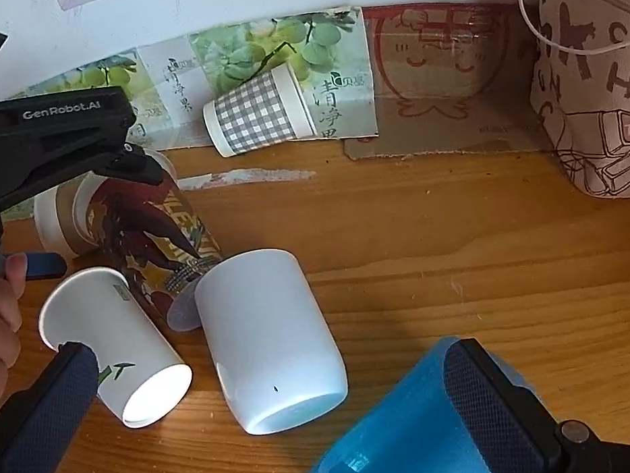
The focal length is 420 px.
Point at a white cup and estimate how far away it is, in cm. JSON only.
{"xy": [274, 341], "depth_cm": 19.7}
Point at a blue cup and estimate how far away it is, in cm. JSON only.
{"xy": [402, 456], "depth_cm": 14.7}
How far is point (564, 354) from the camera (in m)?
0.20
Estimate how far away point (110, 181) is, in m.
0.27
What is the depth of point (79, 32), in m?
0.35
